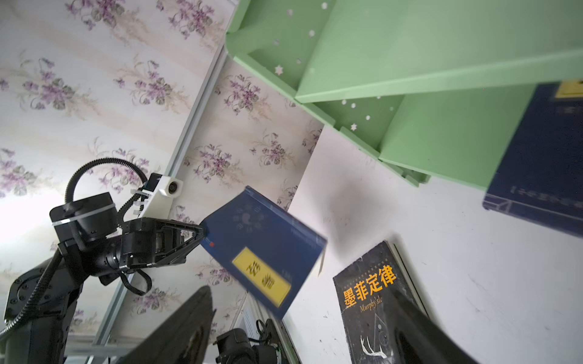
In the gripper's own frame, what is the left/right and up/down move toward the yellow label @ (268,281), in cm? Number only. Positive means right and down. [-3.9, 16.7]
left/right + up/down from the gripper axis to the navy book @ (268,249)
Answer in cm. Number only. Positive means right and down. [-4.3, 15.2]
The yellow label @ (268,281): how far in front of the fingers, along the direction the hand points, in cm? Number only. 14.3
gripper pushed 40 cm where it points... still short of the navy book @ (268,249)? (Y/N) N.
